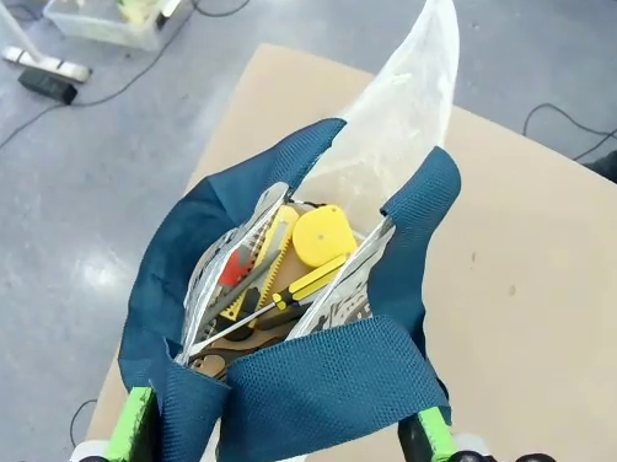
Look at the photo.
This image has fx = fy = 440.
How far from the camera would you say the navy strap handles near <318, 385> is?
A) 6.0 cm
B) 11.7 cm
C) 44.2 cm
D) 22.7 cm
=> B)
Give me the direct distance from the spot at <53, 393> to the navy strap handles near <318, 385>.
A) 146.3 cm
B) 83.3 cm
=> A)
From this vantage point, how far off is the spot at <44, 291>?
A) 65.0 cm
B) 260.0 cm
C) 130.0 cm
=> C)
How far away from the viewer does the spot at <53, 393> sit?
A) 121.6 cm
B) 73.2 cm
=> A)
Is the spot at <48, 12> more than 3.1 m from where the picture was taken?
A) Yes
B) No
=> B)
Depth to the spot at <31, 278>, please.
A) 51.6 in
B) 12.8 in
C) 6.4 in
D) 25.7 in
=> A)
